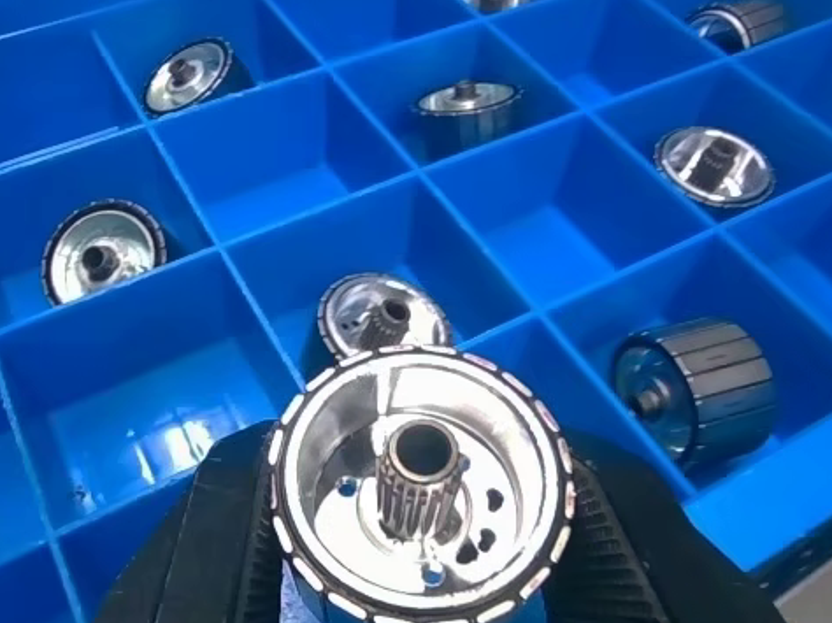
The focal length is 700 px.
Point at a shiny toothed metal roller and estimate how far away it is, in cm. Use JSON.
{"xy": [422, 483], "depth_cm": 7.7}
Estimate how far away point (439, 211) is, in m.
0.186
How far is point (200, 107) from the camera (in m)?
0.200
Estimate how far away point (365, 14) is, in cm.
25.7
